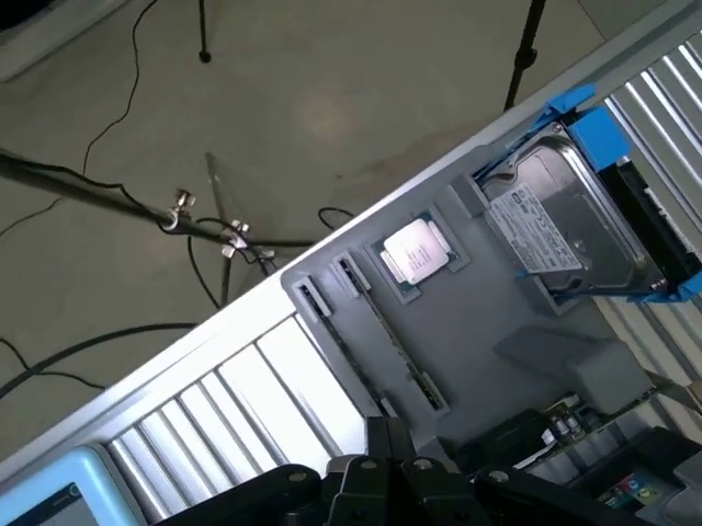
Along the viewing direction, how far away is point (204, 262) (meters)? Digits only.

1.22

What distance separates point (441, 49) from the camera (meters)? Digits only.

1.28

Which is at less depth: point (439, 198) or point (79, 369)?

point (439, 198)

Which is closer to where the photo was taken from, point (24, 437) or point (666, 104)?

point (666, 104)

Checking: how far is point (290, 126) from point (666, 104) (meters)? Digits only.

1.03

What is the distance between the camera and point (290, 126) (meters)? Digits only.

1.26

